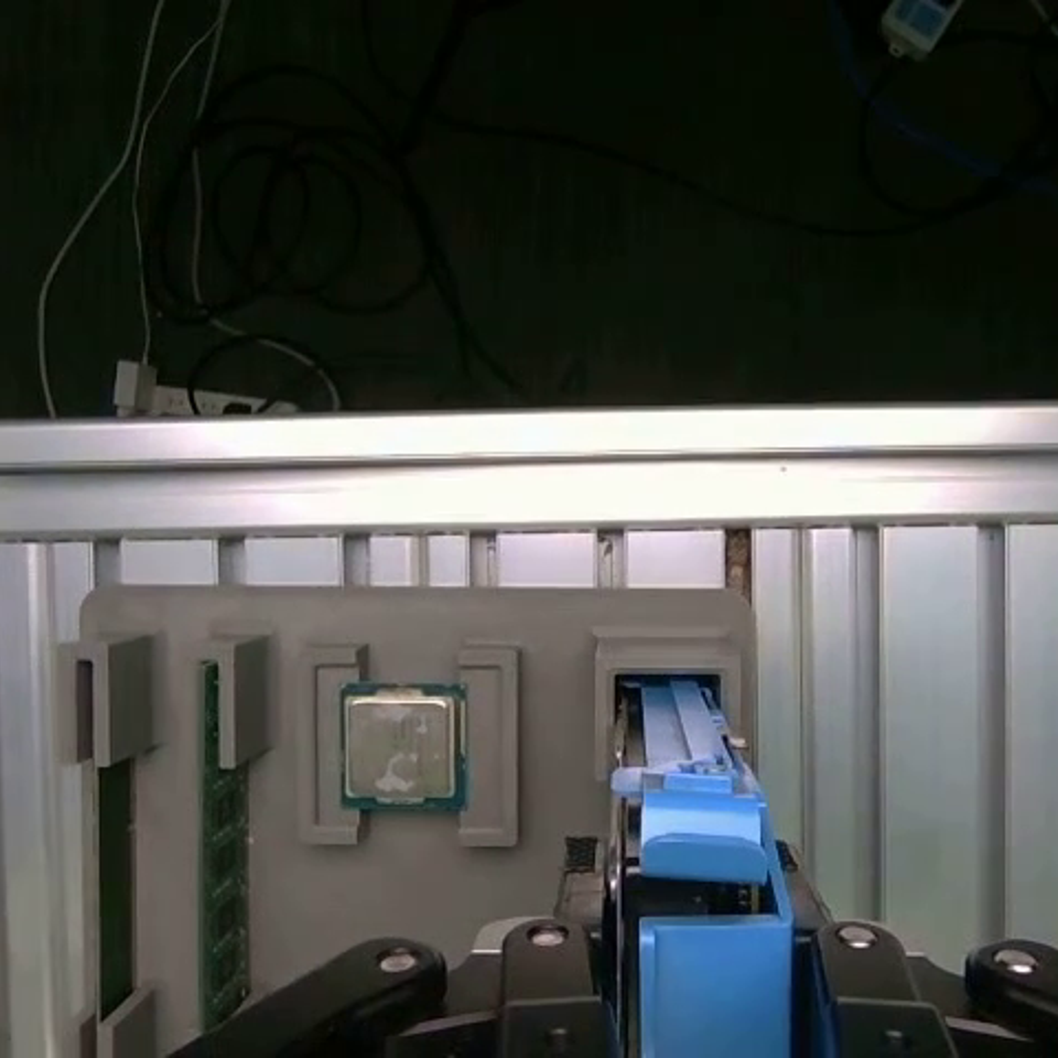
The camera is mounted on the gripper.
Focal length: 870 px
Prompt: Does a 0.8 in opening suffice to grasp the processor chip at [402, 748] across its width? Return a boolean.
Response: False

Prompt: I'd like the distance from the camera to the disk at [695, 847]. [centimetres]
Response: 12.4 cm.

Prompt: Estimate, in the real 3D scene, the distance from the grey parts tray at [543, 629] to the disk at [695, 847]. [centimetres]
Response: 14.8 cm.

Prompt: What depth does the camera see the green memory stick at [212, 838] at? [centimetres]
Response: 24.5 cm.

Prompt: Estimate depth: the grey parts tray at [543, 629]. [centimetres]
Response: 26.7 cm.

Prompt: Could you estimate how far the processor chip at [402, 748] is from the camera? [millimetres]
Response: 255 mm.

